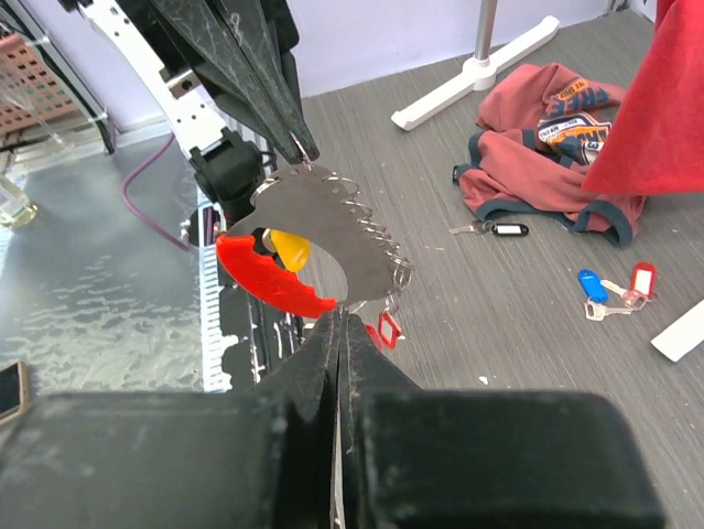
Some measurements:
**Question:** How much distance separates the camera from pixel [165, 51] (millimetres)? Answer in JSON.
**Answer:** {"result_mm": 222}

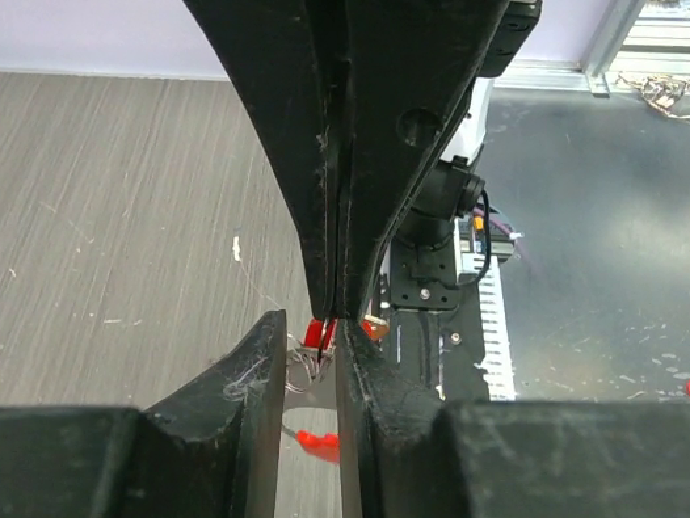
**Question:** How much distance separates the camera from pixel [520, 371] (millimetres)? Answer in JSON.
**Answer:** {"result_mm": 501}

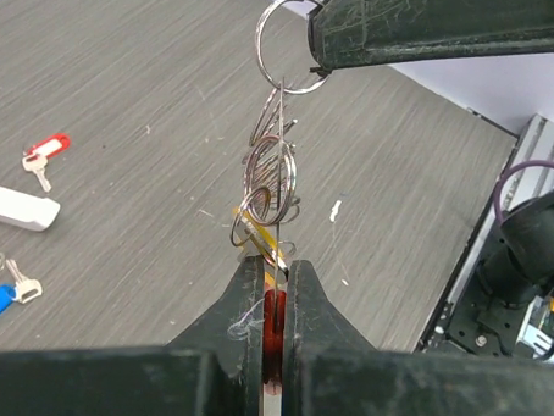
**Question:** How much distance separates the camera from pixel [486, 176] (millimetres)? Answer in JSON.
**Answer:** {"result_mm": 633}

